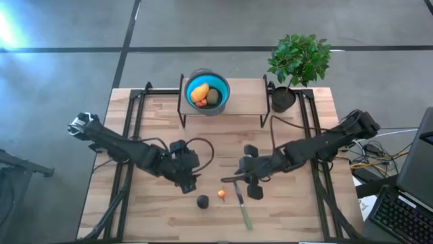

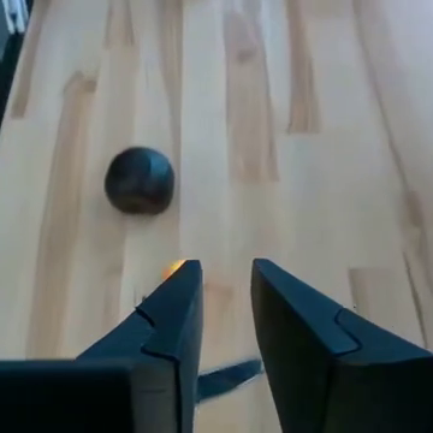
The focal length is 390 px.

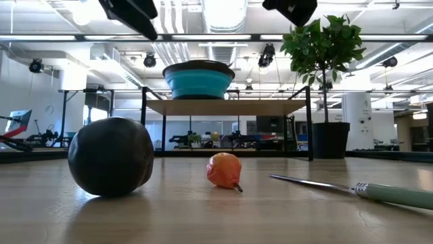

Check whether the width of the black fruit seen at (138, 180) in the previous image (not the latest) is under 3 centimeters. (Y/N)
N

